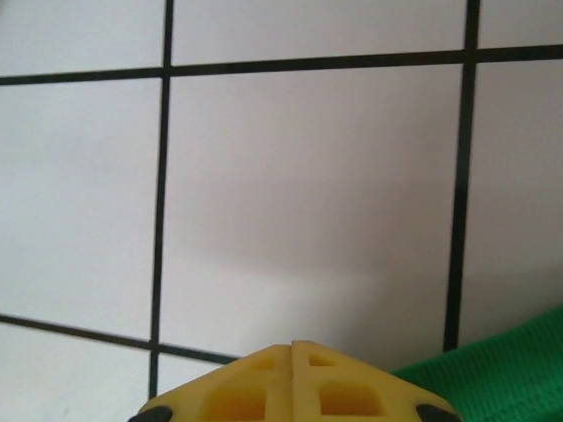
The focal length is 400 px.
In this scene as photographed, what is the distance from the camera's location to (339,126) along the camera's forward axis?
124mm

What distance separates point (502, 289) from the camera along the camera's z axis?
110 millimetres

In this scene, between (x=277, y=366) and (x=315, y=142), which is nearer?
(x=277, y=366)

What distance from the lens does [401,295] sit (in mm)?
118

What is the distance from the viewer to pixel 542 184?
0.107m

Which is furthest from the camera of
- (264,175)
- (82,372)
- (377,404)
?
(82,372)

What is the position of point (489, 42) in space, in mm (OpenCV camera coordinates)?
(59, -48, 112)

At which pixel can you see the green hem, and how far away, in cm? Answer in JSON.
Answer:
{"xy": [532, 385], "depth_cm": 9.9}

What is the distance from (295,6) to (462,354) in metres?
0.117

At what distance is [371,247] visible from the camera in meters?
0.121

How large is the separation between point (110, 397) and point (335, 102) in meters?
0.137

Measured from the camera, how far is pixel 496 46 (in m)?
0.111

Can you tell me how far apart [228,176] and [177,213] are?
0.024 meters

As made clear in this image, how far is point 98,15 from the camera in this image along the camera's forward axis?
15.1 centimetres

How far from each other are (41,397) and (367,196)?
15.4cm

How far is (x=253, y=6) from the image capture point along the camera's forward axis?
0.132 m

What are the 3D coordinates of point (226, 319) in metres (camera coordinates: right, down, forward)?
(-0.019, 0.037, 0.135)

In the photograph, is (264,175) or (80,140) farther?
(80,140)
